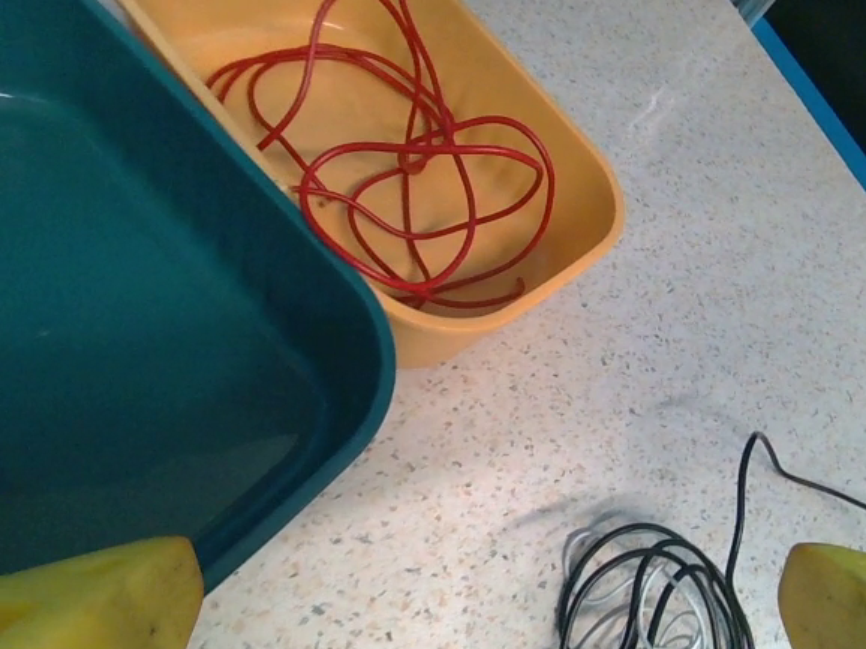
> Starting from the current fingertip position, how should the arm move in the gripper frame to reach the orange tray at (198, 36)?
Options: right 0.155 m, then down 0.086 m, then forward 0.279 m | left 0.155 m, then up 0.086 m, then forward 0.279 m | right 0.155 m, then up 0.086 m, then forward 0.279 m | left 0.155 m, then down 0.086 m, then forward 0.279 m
left 0.155 m, then up 0.086 m, then forward 0.279 m
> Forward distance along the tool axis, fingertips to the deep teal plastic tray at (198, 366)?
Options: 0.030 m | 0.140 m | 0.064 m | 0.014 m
0.140 m
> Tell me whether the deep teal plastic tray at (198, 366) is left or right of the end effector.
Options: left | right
left
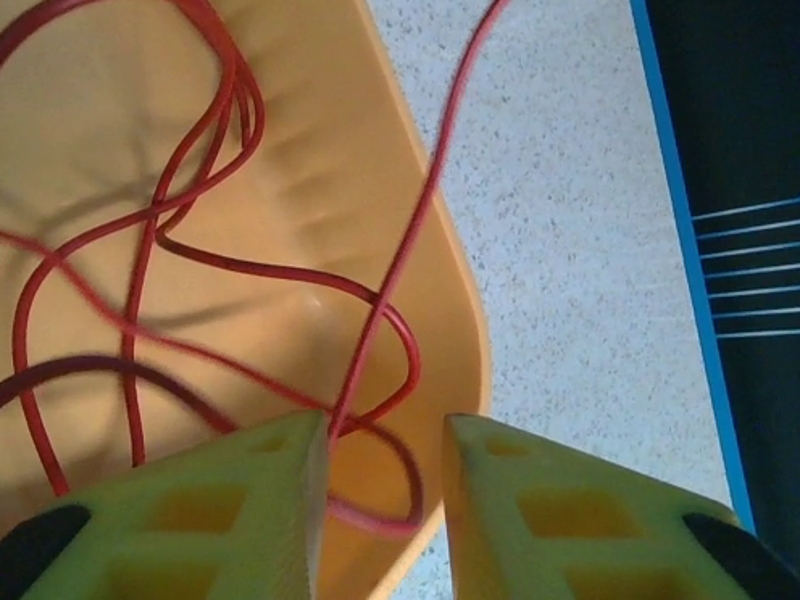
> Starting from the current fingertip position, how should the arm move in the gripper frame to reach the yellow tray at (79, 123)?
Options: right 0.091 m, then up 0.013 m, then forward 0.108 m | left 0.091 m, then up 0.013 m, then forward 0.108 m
left 0.091 m, then up 0.013 m, then forward 0.108 m
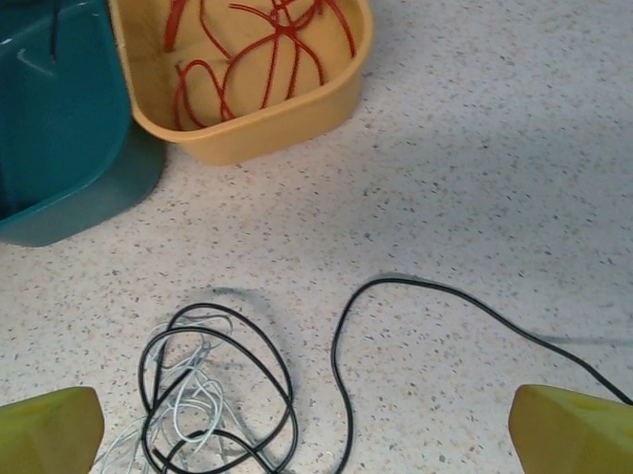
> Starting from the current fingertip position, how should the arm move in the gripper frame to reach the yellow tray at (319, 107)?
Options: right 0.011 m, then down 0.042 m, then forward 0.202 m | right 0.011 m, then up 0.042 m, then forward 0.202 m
right 0.011 m, then up 0.042 m, then forward 0.202 m
